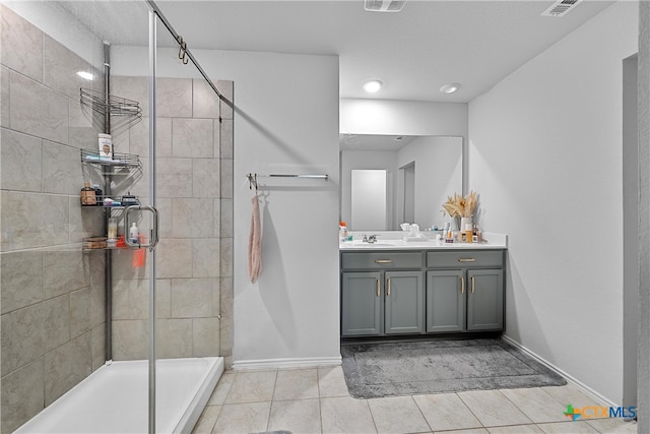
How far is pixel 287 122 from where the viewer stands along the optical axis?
2.33 meters

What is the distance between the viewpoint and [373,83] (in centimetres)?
281

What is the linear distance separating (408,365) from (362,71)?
7.94ft

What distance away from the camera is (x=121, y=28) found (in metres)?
1.28

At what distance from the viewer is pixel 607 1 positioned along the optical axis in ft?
5.76

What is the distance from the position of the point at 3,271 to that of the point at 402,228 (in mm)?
2898

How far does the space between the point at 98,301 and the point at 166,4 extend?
171 centimetres

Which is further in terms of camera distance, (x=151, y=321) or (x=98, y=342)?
(x=151, y=321)

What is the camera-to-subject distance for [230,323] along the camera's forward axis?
2.29 m

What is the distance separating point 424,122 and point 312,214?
176 cm

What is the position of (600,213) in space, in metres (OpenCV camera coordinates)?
(1.69, -0.02, 1.86)

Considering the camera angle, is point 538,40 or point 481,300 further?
point 481,300

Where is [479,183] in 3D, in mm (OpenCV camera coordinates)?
(1564, -338, 3070)

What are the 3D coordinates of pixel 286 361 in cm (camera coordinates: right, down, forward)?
(-29, 110, 233)

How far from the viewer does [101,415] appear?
1.21 meters

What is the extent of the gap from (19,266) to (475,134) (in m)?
3.48

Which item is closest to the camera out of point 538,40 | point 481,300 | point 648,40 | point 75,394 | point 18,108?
point 648,40

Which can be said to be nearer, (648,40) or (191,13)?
(648,40)

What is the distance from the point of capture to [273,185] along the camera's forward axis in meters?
2.33

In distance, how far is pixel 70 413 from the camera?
1.12 m

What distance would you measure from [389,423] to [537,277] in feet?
5.27

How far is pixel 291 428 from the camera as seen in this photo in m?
1.66

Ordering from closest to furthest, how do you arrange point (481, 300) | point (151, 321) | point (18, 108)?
point (18, 108), point (151, 321), point (481, 300)
